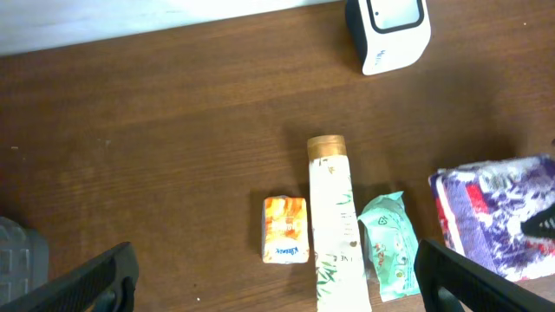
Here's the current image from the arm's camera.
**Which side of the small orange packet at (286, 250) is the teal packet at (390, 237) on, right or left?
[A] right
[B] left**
A

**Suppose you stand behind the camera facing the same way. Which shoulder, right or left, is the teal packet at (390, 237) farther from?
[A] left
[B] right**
A

